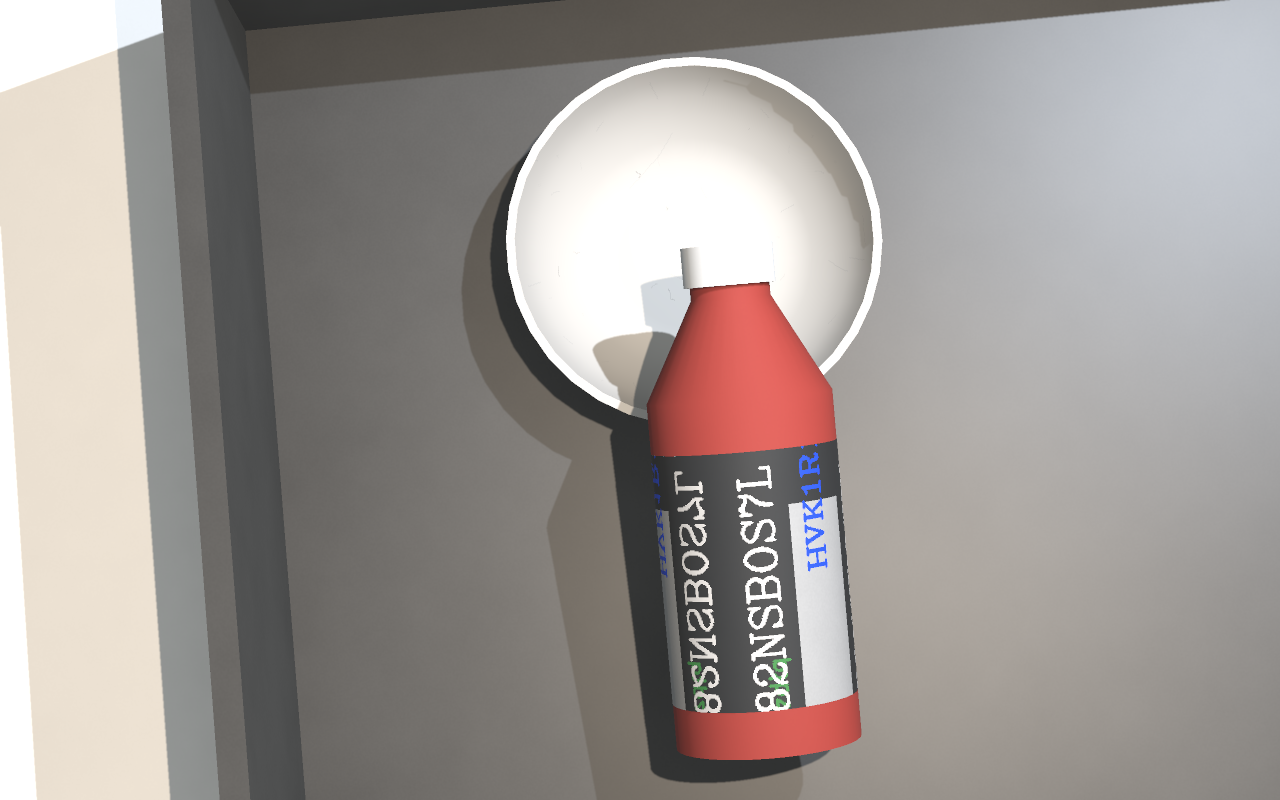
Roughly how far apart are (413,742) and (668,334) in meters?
0.17

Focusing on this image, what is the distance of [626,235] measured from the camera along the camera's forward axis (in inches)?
33.67

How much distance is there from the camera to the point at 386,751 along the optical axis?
834 millimetres

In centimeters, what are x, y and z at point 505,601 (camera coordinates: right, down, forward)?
(-4.7, 7.0, 84.1)

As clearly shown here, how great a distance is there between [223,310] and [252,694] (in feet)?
0.39

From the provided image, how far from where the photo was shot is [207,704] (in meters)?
0.84

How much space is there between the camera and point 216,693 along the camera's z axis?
0.72 meters

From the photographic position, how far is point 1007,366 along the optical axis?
853mm

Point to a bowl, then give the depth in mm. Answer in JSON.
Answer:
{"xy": [673, 191], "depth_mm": 857}

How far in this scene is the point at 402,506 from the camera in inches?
33.30

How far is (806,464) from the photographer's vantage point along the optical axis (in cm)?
76.1

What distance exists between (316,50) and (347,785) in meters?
0.26

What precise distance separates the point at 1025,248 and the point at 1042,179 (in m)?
0.03

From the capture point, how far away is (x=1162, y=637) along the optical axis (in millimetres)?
839

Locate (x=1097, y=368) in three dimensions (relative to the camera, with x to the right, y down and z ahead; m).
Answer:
(0.162, -0.011, 0.852)
